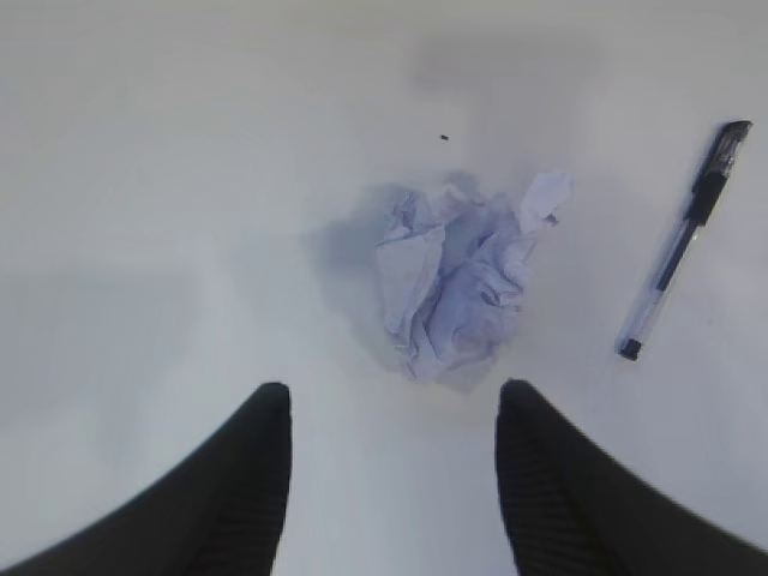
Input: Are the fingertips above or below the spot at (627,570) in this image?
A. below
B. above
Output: B. above
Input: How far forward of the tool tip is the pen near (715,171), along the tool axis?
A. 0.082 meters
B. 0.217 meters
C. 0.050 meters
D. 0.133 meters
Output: B. 0.217 meters
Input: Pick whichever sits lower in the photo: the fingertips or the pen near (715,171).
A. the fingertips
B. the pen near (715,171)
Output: A. the fingertips
